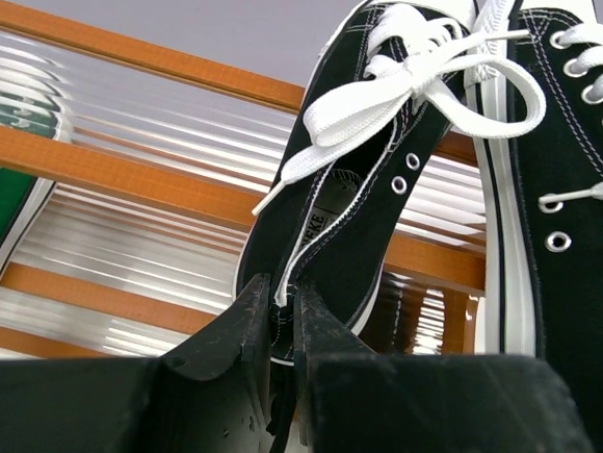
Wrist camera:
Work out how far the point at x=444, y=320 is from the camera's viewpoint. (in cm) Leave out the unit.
36.9
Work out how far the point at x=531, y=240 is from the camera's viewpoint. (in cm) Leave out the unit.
17.4
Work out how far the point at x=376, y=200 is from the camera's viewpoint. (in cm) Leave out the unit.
16.8
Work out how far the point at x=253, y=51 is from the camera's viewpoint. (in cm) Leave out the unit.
40.6
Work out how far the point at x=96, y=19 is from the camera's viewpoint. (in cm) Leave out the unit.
36.9
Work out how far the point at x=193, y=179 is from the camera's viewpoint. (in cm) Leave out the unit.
21.9
